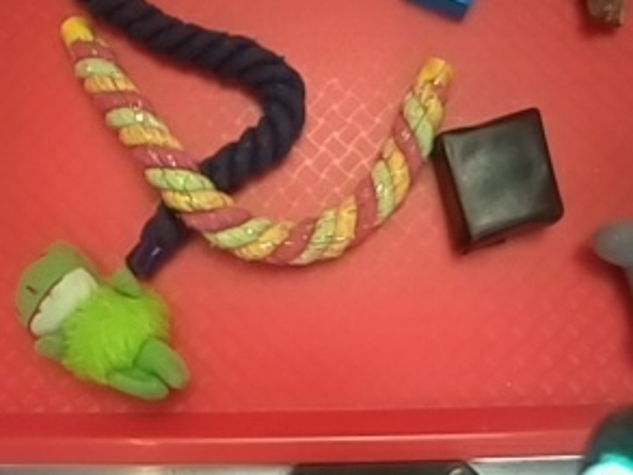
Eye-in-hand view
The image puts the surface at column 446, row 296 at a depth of 28.6 cm.
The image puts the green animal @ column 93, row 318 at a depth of 25.4 cm.
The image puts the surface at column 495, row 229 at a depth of 27.4 cm.
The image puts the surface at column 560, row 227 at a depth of 29.0 cm.
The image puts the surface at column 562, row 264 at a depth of 28.9 cm.
